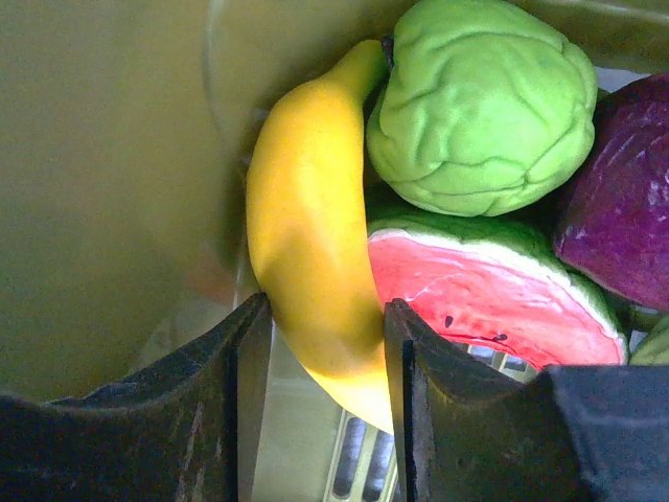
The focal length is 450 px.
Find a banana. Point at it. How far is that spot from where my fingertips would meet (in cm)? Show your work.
Where the fingertips would meet: pixel (329, 306), depth ≈ 14.9 cm
Banana: pixel (306, 214), depth ≈ 12.5 cm
Ahead = object depth - fingertip depth = 12.5 - 14.9 = -2.4 cm
Right of the fingertips ≈ -0.5 cm
Down from the fingertips ≈ -2.8 cm
Straight-line distance = √(ahead² + right² + down²) = √((-2.4)² + (-0.5)² + (-2.8)²) = 3.7 cm
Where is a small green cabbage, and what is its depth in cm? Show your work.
Location: (481, 128)
Edge pixels: (388, 83), (591, 142)
Span in the image = √((591 - 388)² + (142 - 83)²) = 211 px
Real span ≈ 6.0 cm
Distance from the camera = focal length × real span / span in the image = 450 × 6.0 / 211 = 12.8 cm
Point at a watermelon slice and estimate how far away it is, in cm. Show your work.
Location: (476, 271)
Edge pixels: (473, 344), (516, 220)
Span in the image = √((516 - 473)² + (344 - 220)²) = 131 px
Real span ≈ 4.8 cm
Distance from the camera = focal length × real span / span in the image = 450 × 4.8 / 131 = 16.5 cm
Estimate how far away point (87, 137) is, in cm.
7.3
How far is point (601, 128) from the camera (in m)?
0.13
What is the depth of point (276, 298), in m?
0.14
